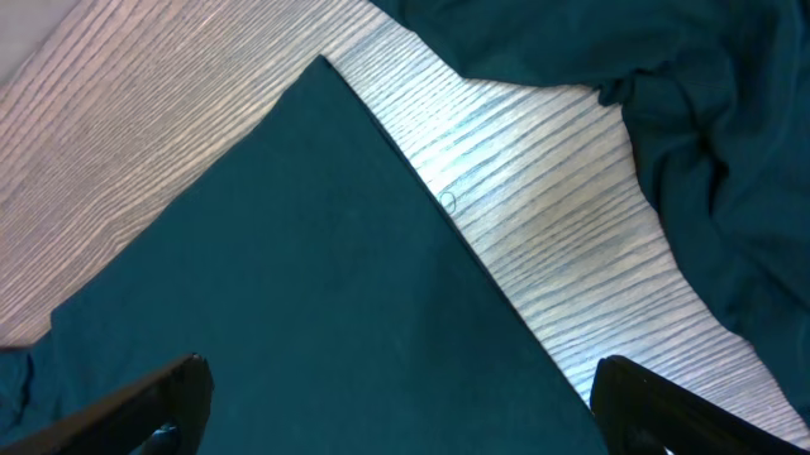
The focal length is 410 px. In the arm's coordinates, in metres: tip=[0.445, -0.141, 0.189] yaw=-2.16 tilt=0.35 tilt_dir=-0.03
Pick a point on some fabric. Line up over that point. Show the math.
Fabric: pixel (699, 62)
Where the gripper would land: (455, 241)
Error right in the image ≈ 0.130 m
Error up in the image ≈ 0.106 m
Image right, in the arm's axes = (cos(yaw), sin(yaw)) = (cos(-2.16), sin(-2.16)) = (-0.556, -0.831)
Image up, in the arm's axes = (-sin(yaw), cos(yaw)) = (0.831, -0.556)
Move = error right × image right + error up × image up = 0.130 × (-0.556, -0.831) + 0.106 × (0.831, -0.556) = (0.016, -0.167) m
Goal = tip + move = (0.445, -0.141) + (0.016, -0.167) = (0.461, -0.308) m
Length of the move = √(0.016² + (-0.167)²) = 0.168 m
Lined up before moving (within 0.02 m)? 0.168 ≥ 0.02, so no
